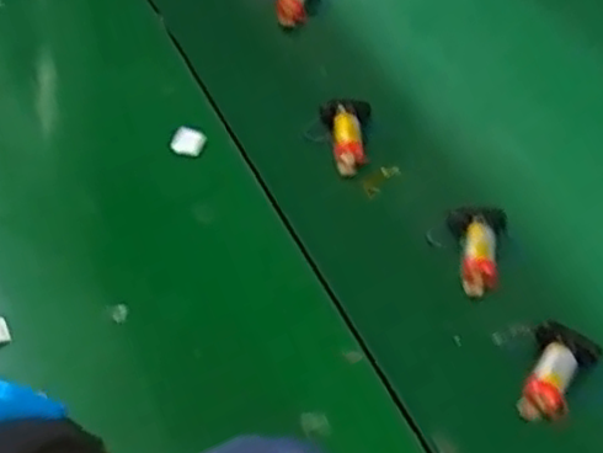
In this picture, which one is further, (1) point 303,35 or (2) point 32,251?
(1) point 303,35

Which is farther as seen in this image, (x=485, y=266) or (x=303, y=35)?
(x=303, y=35)

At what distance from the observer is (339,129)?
0.519 meters

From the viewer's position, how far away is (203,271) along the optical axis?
461mm

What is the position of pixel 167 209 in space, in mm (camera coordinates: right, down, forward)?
(-77, -10, 483)

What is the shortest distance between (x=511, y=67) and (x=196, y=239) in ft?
1.038

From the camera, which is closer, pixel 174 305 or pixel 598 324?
pixel 174 305

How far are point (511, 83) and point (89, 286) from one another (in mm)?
362

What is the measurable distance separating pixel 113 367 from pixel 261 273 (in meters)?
0.093

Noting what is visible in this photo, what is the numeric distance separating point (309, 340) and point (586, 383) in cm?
22.6

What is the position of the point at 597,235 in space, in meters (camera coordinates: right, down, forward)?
(0.197, 0.006, 0.575)

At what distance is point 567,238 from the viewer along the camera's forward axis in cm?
57.9

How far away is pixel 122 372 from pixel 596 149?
1.155 feet

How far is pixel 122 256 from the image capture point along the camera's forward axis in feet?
1.523

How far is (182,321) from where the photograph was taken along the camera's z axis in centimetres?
44.7

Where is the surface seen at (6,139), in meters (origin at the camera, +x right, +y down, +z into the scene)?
(-0.180, -0.053, 0.505)

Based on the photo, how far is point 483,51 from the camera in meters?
0.670

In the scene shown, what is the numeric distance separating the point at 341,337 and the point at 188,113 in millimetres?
180

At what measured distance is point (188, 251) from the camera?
466 millimetres

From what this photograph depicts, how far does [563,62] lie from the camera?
0.641 metres

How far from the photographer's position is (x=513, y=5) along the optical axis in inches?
27.66
